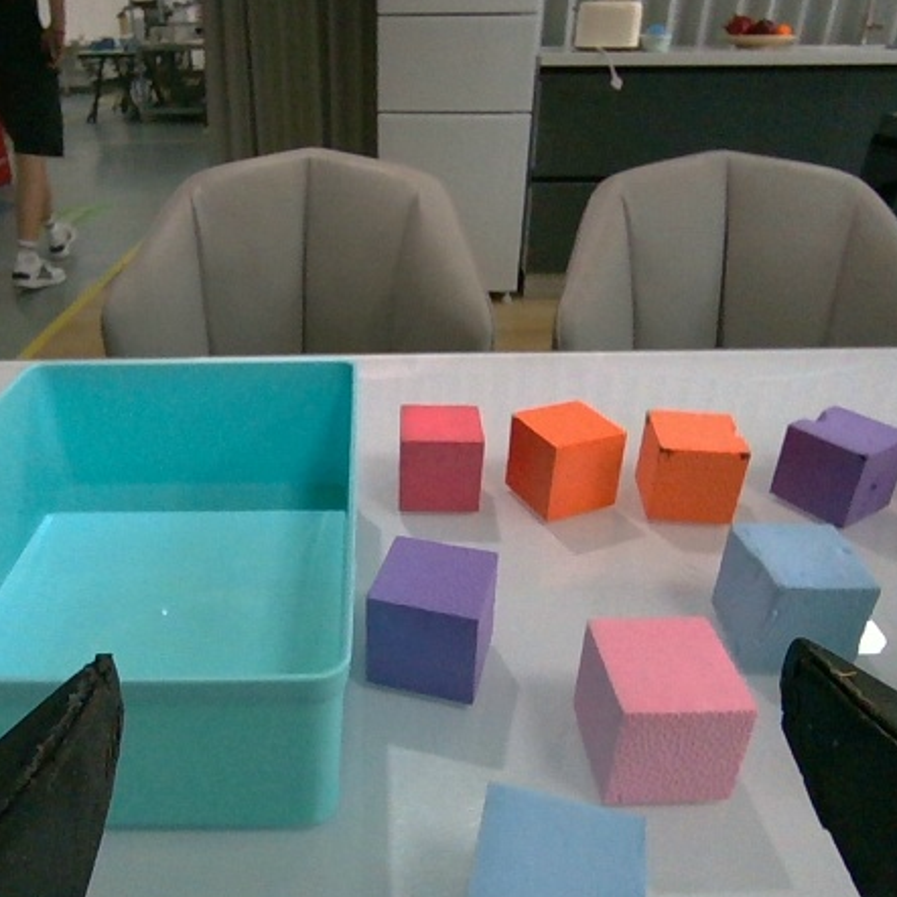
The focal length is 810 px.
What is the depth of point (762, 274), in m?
1.044
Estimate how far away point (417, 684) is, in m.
0.431
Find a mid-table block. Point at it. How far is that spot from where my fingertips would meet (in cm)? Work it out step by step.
Where the fingertips would meet: at (425, 649), depth ≈ 10.2 cm
Mid-table block: at (796, 595), depth ≈ 41.9 cm
Ahead = object depth - fingertip depth = 41.9 - 10.2 = 31.7 cm
Right of the fingertips ≈ 22.1 cm
Down from the fingertips ≈ 3.9 cm
Distance = √(ahead² + right² + down²) = √(31.7² + 22.1² + 3.9²) = 38.8 cm
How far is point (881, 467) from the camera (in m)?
0.556
